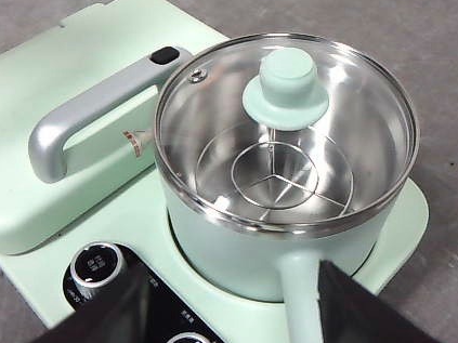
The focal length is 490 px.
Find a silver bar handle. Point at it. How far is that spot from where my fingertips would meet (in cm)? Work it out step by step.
Where the fingertips would meet: pixel (235, 278), depth ≈ 12.3 cm
Silver bar handle: pixel (69, 117), depth ≈ 31.8 cm
Forward = object depth - fingertip depth = 31.8 - 12.3 = 19.5 cm
Right of the fingertips ≈ -10.6 cm
Down from the fingertips ≈ -5.9 cm
Straight-line distance = √(forward² + right² + down²) = √(19.5² + (-10.6)² + (-5.9)²) = 23.0 cm
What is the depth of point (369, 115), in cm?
31.6
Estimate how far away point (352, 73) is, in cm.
32.1
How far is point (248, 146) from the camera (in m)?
0.33
